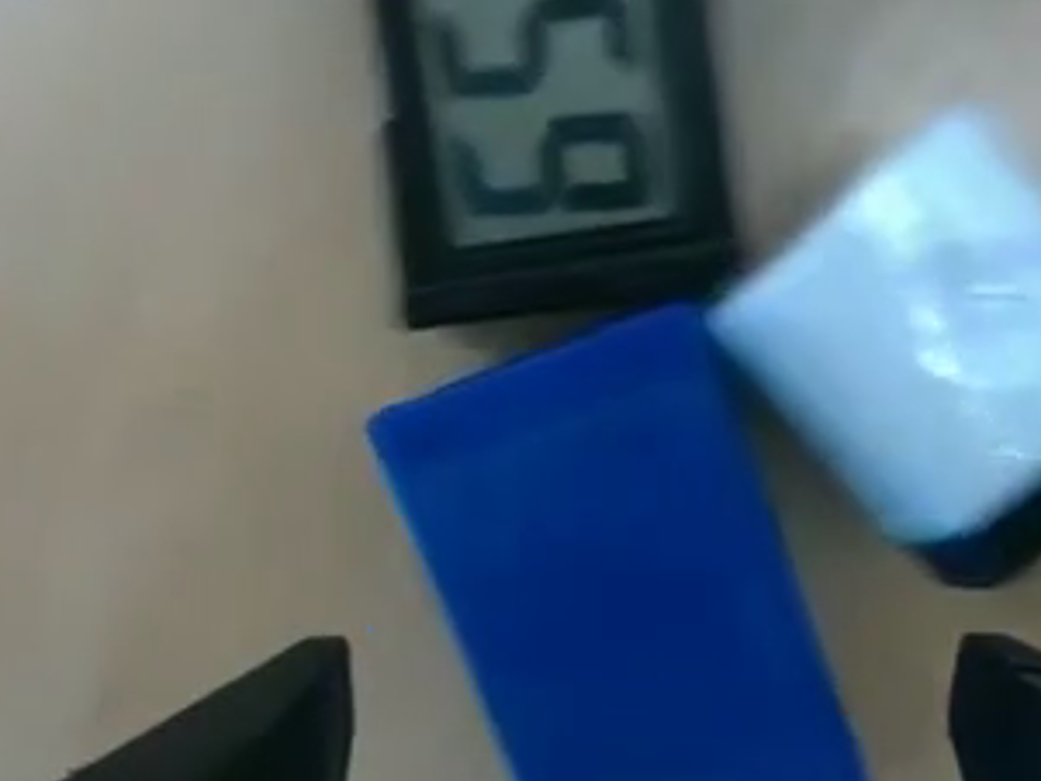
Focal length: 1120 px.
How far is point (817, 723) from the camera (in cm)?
11.1
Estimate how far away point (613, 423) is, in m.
0.11
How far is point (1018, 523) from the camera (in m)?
0.09
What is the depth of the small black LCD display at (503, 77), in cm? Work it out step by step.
True size ≈ 3.2 cm
Endpoints: (388, 90), (712, 55)
Apparent size = √((712 − 388)² + (90 − 55)²) = 326 px
Distance = focal length × true size ÷ apparent size = 1120 × 3.2 ÷ 326 = 11.0 cm
